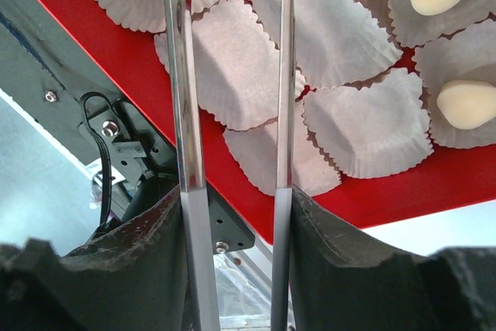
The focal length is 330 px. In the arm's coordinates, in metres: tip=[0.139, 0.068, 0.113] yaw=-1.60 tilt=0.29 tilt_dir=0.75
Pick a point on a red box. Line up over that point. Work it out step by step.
Red box: at (460, 178)
Spot straight below the gripper: (268, 78)
Offset right in the picture ≈ 0.126 m
Offset up in the picture ≈ -0.036 m
Picture right, in the arm's axes = (cos(yaw), sin(yaw)) = (cos(-1.60), sin(-1.60)) = (-0.029, -1.000)
Picture up, in the arm's axes = (-sin(yaw), cos(yaw)) = (1.000, -0.029)
Move = offset right × picture right + offset up × picture up = 0.126 × (-0.029, -1.000) + (-0.036) × (1.000, -0.029) = (-0.040, -0.125) m
Target = tip + move = (0.139, 0.068) + (-0.040, -0.125) = (0.099, -0.057) m
Length of the move = √((-0.040)² + (-0.125)²) = 0.131 m
Already lined up (within 0.02 m)? 0.131 ≥ 0.02, so no
